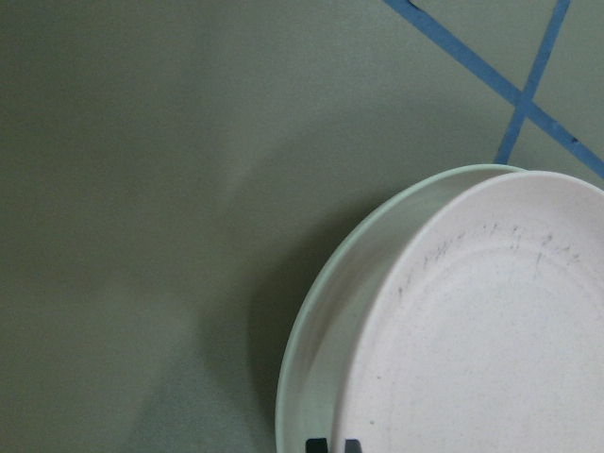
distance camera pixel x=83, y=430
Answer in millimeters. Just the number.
181
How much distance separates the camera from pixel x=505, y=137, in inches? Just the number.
10.0
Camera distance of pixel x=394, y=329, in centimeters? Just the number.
19.5
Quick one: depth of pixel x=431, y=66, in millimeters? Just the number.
230
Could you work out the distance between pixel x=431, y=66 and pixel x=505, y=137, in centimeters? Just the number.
6.4
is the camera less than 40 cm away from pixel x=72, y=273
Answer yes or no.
Yes
